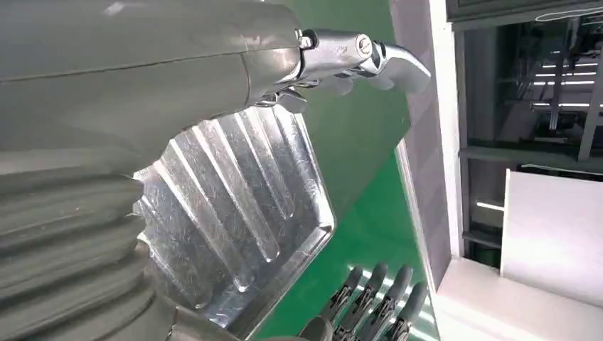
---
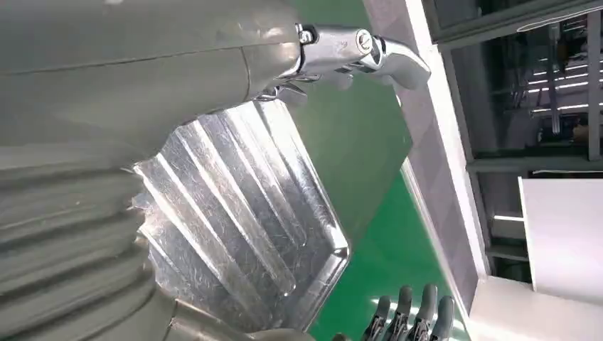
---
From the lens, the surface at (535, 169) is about two hundred three centimetres away.
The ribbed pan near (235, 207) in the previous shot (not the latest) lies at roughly twenty-nine centimetres from the camera.
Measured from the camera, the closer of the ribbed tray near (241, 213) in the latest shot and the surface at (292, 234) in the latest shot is the ribbed tray near (241, 213) in the latest shot.
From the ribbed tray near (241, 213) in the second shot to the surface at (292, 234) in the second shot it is seven centimetres.
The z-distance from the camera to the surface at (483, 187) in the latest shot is two hundred forty-two centimetres.
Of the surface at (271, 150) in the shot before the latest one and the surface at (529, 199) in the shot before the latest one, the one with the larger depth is the surface at (529, 199) in the shot before the latest one.
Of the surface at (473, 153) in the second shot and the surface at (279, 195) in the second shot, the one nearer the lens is the surface at (279, 195) in the second shot.
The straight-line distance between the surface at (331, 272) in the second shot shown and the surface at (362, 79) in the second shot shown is thirty-five centimetres.
